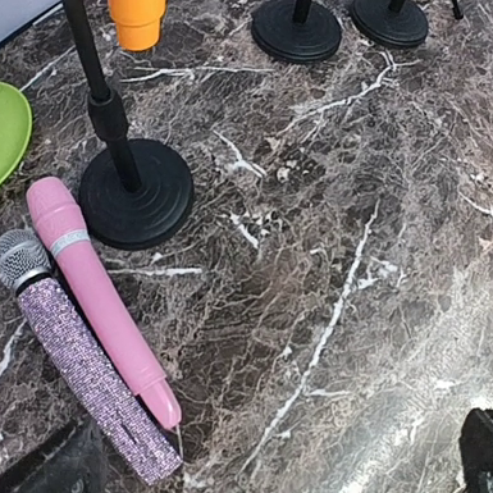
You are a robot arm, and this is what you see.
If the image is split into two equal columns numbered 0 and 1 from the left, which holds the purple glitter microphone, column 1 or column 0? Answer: Column 0.
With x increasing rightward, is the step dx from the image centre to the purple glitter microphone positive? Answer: No.
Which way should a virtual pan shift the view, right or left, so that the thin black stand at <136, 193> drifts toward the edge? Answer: Right.
